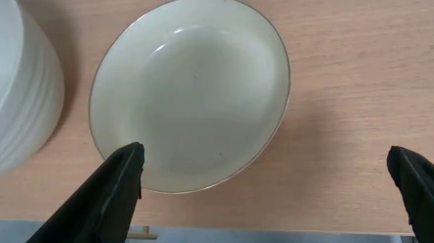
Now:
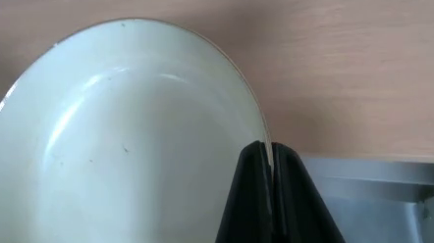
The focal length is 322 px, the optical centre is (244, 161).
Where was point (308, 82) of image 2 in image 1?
[332, 148]
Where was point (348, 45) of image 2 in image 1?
[371, 106]
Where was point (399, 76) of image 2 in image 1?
[433, 142]
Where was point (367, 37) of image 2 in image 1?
[392, 97]
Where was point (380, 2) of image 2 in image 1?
[400, 58]
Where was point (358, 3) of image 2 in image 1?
[377, 58]
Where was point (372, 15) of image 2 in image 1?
[394, 72]
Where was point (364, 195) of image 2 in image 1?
hidden
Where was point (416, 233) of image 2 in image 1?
out of view
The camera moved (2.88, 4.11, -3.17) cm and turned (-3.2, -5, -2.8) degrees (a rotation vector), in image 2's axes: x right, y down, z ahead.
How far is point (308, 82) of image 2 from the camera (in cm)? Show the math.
In image 1: (332, 148)
Lens distortion: small
With the camera's turn undone = (332, 148) rotated by (3.2, 5, 2.8) degrees = (364, 134)
Shift in x = 364 - 308 = 56 px
Pixels from centre = 364 - 244 = 120 px
Depth = (focal length × move right - pixels from centre × move ahead) / shift = (322 × 2.88 - 120 × (-3.17)) / 56 = (927.36 - (-380.4)) / 56 = 1307.76 / 56 = 23.4 cm
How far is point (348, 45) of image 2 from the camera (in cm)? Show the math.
In image 1: (371, 106)
Lens distortion: small
With the camera's turn undone = (371, 106) rotated by (3.2, 5, 2.8) degrees = (410, 92)
Shift in x = 410 - 348 = 62 px
Pixels from centre = 410 - 244 = 166 px
Depth = (focal length × move right - pixels from centre × move ahead) / shift = (322 × 2.88 - 166 × (-3.17)) / 62 = (927.36 - (-526.22)) / 62 = 1453.58 / 62 = 23.4 cm
